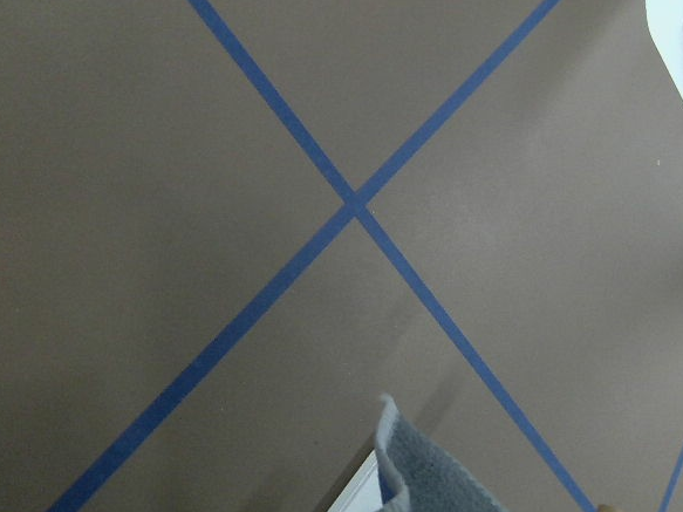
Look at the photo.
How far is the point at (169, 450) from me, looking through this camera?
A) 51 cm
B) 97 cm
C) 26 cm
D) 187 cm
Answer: C) 26 cm
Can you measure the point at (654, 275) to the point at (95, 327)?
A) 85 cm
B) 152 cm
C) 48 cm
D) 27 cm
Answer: C) 48 cm
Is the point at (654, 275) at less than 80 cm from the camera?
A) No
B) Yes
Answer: B) Yes
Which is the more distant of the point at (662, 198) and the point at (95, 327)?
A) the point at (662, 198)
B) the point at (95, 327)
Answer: A) the point at (662, 198)
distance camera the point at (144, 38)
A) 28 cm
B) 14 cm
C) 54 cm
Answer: A) 28 cm
